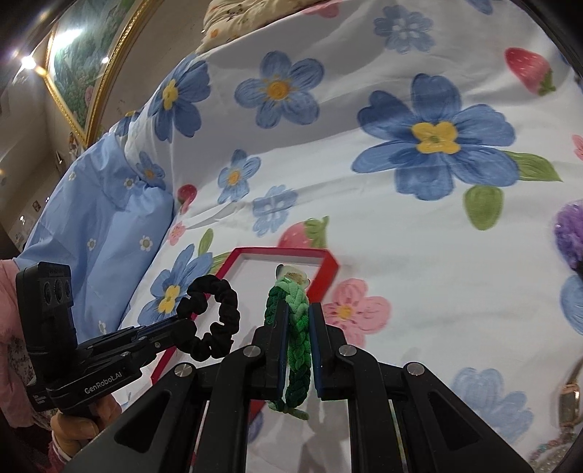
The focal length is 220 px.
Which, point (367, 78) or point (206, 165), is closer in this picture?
point (367, 78)

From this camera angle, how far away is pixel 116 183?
25.36 inches

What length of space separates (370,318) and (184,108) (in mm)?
570

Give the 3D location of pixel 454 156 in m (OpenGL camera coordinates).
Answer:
(0.221, 0.131, -0.237)

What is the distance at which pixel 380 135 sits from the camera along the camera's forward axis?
12.88 inches

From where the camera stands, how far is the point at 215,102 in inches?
15.27

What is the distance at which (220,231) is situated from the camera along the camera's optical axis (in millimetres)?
479

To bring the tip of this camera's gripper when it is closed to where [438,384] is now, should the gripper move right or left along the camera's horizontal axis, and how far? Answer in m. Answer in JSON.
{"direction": "right", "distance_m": 0.048}

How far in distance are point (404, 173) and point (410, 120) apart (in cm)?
12.0

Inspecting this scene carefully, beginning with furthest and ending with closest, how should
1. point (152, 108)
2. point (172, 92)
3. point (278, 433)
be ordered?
point (152, 108) → point (172, 92) → point (278, 433)

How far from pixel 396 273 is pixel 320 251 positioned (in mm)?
90

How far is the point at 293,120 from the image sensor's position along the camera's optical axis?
0.382 m

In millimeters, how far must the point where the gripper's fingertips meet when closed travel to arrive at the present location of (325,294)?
117

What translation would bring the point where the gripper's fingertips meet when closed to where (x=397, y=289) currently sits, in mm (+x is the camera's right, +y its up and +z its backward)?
(94, -1, -64)

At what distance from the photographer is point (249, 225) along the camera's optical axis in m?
0.440

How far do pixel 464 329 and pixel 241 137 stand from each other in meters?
0.509

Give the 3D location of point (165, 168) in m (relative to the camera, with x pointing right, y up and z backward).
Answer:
(-0.417, 0.260, -0.596)

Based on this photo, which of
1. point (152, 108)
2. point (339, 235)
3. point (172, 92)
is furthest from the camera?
point (152, 108)

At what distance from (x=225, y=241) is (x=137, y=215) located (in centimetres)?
42.3

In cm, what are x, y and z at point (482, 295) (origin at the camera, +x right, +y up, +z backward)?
(15.6, -3.9, -13.8)

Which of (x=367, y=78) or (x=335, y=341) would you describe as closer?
(x=335, y=341)

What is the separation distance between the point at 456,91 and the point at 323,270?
0.380 meters

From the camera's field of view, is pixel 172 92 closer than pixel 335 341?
No

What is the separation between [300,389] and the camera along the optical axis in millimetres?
109

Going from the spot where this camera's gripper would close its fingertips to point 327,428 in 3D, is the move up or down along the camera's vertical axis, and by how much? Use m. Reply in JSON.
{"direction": "down", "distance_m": 0.111}

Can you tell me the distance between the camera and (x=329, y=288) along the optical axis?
0.802 ft

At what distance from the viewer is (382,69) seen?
0.272 meters
